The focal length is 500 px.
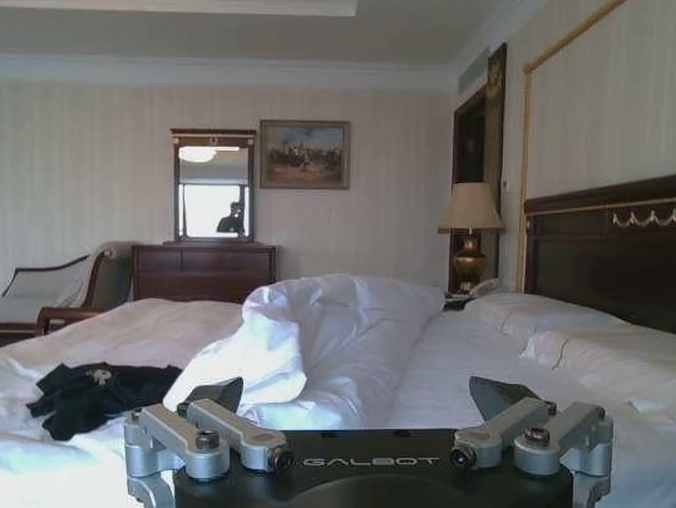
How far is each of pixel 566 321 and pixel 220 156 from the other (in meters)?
3.30

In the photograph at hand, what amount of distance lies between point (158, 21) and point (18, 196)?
2.04 meters

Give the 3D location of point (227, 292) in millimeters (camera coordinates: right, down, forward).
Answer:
(-887, 313, 3947)

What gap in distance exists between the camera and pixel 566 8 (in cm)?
252.6

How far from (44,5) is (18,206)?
178.8 centimetres

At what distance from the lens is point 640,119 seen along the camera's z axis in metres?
1.93

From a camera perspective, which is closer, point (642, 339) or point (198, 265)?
point (642, 339)

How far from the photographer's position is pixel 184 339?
1.62 meters

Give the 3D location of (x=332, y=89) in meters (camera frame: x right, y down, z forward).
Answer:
(-0.046, -1.446, 4.412)

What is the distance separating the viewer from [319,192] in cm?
443.3

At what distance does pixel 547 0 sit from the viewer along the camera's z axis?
2736mm

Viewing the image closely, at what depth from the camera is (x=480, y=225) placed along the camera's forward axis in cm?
306.6

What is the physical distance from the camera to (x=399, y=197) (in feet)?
14.68

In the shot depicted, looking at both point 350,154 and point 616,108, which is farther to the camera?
point 350,154

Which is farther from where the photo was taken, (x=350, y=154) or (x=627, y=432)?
(x=350, y=154)

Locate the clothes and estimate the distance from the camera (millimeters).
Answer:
(97,394), 980 millimeters

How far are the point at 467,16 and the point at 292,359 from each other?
338.7 cm

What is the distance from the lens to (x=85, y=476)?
0.81 m
